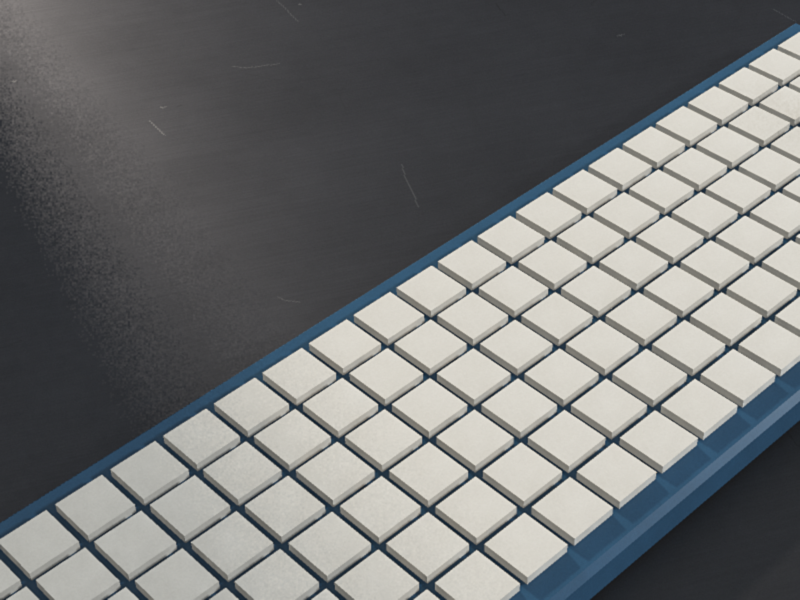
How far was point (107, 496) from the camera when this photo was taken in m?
0.43

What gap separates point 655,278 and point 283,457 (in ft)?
0.47

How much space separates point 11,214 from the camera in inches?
22.00

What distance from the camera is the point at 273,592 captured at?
404 mm

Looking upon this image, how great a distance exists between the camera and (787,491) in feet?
1.48

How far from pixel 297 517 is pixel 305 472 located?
0.056 feet

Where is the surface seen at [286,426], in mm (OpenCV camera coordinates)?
(-34, 38, 451)

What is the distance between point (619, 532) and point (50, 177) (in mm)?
271

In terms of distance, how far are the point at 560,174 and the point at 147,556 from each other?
217 millimetres

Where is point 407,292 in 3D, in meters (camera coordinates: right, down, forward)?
(0.002, -0.002, 0.495)

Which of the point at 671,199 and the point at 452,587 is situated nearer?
the point at 452,587

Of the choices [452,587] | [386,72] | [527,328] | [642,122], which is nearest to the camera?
[452,587]

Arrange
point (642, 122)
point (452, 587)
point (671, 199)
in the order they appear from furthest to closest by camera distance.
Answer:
point (642, 122), point (671, 199), point (452, 587)

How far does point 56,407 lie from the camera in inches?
19.00

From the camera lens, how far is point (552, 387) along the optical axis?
0.46m

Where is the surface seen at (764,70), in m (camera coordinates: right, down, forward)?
(0.142, -0.089, 0.591)

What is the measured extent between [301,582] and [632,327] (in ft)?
0.46

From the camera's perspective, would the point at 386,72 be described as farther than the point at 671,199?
Yes

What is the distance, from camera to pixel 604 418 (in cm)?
45.1

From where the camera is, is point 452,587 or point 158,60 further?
point 158,60

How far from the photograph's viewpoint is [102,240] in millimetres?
546

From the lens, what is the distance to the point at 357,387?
0.47 metres

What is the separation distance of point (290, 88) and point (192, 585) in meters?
0.27
